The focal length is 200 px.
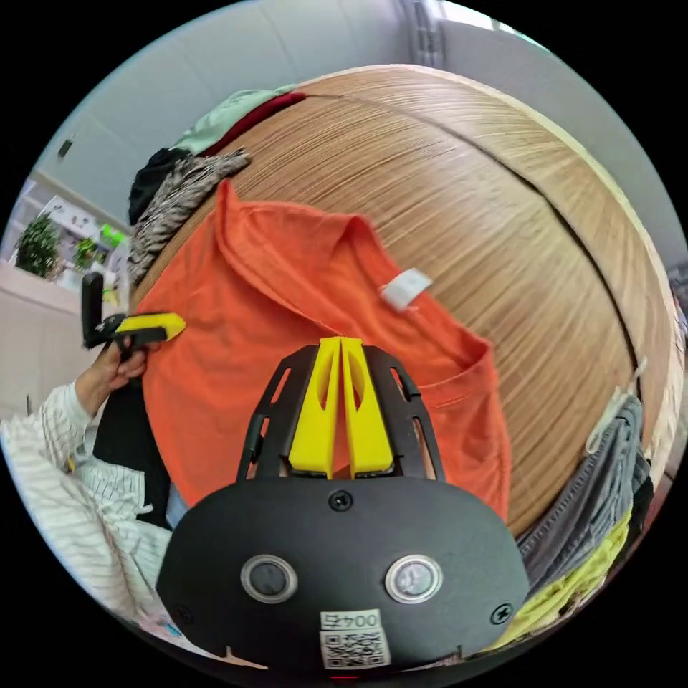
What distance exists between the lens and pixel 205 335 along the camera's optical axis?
0.738 ft

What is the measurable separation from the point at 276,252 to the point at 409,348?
0.610 ft

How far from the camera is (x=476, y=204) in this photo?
17.9cm

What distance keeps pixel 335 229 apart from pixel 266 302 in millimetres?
108

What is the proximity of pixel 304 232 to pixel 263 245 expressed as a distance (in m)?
0.057

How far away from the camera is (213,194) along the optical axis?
0.274 m

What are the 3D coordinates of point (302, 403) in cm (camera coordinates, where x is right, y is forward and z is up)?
(-1.8, 8.0, -2.3)

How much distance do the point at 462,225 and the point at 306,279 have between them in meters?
0.187

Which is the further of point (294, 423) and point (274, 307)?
point (274, 307)

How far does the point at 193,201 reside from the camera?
0.259 metres

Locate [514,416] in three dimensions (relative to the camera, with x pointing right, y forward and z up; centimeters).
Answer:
(16.8, 15.0, -6.8)

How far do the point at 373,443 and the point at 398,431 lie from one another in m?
0.010

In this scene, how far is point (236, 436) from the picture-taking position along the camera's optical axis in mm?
198

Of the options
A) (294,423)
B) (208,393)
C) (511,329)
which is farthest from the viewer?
(208,393)

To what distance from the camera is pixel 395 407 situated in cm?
7.7

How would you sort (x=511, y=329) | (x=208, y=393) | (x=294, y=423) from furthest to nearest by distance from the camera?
(x=208, y=393) > (x=511, y=329) > (x=294, y=423)

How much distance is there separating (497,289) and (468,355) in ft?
0.258

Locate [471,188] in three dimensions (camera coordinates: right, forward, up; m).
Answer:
(0.165, 0.181, 0.209)

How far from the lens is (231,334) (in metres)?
0.216

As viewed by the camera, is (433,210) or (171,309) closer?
(433,210)

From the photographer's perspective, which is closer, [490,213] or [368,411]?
[368,411]

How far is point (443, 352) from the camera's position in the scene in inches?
6.77

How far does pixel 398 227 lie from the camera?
0.191 meters
